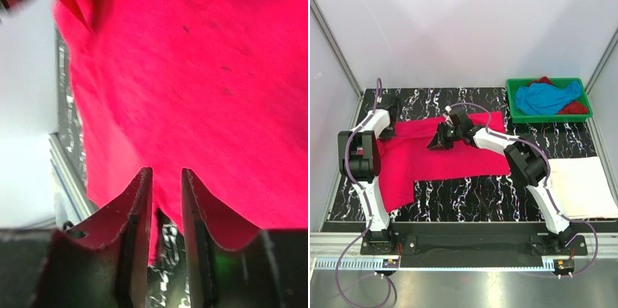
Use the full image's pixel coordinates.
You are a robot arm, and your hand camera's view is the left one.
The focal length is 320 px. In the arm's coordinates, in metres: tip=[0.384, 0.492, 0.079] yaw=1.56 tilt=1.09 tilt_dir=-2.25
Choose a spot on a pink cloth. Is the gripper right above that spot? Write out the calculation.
Pink cloth: at (271, 81)
Going straight down, the gripper lands at: (252, 149)
Gap right in the picture ≈ 0.011 m
Gap up in the picture ≈ 0.040 m
Picture right, in the arm's axes = (cos(yaw), sin(yaw)) = (cos(1.56), sin(1.56)) = (0.011, 1.000)
Picture up, in the arm's axes = (-sin(yaw), cos(yaw)) = (-1.000, 0.011)
Move = gap right * picture right + gap up * picture up = 0.011 * (0.011, 1.000) + 0.040 * (-1.000, 0.011) = (-0.040, 0.011) m
Target = tip + move = (0.384, 0.492) + (-0.040, 0.011) = (0.344, 0.503) m
Distance to move = sqrt((-0.040)^2 + 0.011^2) = 0.041 m
Lined up (within 0.02 m)? 0.041 >= 0.02, so no
